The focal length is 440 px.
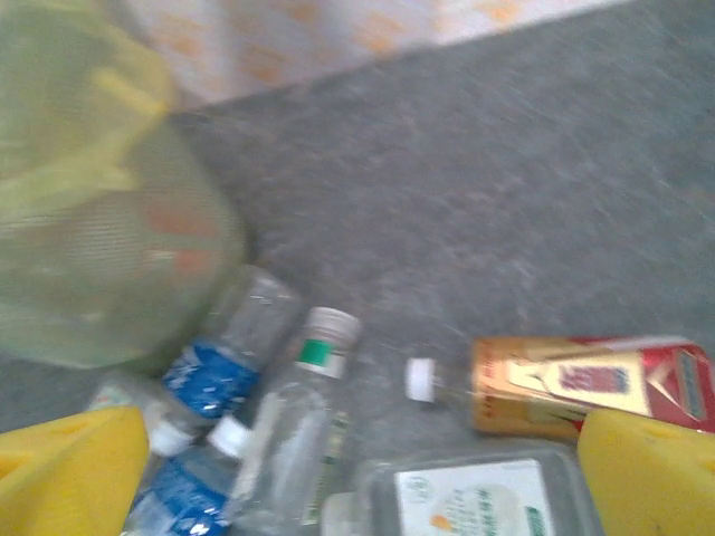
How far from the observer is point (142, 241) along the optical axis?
288 mm

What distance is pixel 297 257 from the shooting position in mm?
431

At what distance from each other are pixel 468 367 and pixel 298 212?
24.5cm

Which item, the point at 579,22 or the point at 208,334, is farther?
the point at 579,22

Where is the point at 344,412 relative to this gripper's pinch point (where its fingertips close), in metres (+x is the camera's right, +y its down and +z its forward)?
(-0.014, 0.085, 0.260)

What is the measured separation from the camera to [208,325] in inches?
14.03

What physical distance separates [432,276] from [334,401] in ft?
0.462

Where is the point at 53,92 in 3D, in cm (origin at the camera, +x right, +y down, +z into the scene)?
(-14.4, -8.0, 20.1)

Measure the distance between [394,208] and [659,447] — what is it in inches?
14.44

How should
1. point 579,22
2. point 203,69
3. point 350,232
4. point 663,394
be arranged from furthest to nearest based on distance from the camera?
point 203,69, point 579,22, point 350,232, point 663,394

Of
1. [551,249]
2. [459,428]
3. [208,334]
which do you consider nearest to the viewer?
[459,428]

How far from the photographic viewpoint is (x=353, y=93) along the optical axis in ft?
1.688

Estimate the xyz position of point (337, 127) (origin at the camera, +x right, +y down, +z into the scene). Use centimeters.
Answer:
(-2.7, -15.5, 49.5)

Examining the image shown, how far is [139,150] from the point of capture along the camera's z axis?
0.249 meters

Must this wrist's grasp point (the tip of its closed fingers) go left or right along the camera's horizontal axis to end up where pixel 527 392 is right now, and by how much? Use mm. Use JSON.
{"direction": "right", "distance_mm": 102}

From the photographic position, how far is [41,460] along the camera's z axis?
6.7 cm

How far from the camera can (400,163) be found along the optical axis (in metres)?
0.452

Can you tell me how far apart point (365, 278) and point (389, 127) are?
7.11 inches

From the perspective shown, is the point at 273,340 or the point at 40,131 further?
the point at 273,340

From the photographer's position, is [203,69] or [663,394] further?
[203,69]

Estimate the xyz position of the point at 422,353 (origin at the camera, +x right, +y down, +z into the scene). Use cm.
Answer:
(5.0, 7.3, 35.9)

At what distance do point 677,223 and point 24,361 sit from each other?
0.638m

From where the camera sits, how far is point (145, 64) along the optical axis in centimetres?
27.2

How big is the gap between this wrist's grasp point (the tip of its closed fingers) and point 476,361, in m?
0.207

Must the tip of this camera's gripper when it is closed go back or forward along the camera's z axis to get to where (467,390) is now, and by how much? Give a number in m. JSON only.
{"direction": "forward", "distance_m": 0.193}

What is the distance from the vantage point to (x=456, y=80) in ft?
1.590

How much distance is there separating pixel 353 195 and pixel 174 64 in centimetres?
28.2
